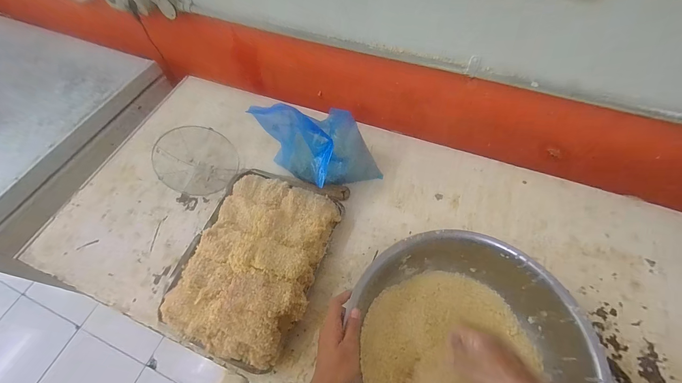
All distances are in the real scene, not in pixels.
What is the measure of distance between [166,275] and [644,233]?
42.46 inches

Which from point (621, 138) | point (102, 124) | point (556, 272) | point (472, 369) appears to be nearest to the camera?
point (472, 369)

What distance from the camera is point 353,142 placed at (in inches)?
25.66

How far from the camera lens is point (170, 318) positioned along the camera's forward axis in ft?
1.752

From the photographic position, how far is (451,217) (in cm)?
68.6

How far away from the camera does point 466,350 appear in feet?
1.305

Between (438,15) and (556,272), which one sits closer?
(556,272)

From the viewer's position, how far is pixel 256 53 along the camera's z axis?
0.991 m

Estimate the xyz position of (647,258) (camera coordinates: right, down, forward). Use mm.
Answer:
(660, 144, 624)

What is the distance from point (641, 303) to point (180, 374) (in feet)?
5.754

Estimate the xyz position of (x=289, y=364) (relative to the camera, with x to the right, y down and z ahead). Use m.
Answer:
(-0.098, 0.333, 0.556)

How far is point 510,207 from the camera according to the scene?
69.1cm

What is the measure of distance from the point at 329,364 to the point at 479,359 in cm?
19.9

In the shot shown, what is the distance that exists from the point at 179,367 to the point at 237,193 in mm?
1270

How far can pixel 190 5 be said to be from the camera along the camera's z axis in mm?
878

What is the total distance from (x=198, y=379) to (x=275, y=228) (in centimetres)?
138.4

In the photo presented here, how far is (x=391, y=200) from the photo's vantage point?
0.718 meters

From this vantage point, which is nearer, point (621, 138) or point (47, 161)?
point (621, 138)

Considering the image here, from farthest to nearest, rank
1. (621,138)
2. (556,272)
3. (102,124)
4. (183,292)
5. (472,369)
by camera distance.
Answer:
(102,124) > (621,138) > (556,272) > (183,292) > (472,369)

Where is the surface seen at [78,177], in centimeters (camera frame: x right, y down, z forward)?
(-82.3, -4.4, 90.9)

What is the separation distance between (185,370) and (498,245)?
5.304ft

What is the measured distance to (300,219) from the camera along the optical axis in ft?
2.030

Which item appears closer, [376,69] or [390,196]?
[390,196]
